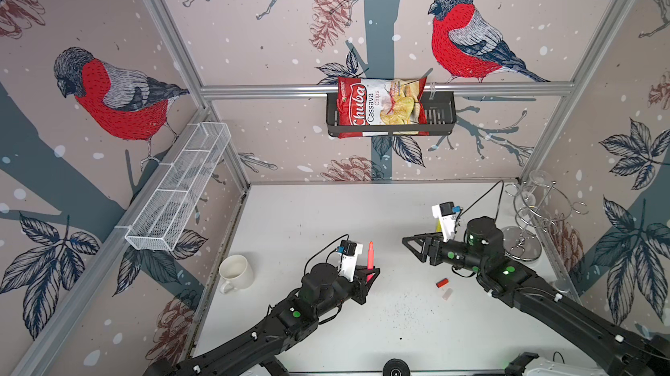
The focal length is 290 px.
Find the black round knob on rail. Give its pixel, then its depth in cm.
(396, 372), 67.2 cm
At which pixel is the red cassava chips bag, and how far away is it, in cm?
(361, 101), 89.1 cm
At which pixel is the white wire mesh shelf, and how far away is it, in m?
(161, 220), 0.717 m
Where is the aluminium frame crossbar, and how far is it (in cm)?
(206, 90), 93.7 cm
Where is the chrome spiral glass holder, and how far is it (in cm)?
(535, 205), 98.2 cm
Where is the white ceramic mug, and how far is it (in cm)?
(237, 272), 87.4 cm
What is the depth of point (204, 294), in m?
0.98
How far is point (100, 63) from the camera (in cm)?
62.7
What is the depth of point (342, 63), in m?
0.91
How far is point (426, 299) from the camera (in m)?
0.91
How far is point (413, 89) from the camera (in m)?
0.87
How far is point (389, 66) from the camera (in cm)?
92.9
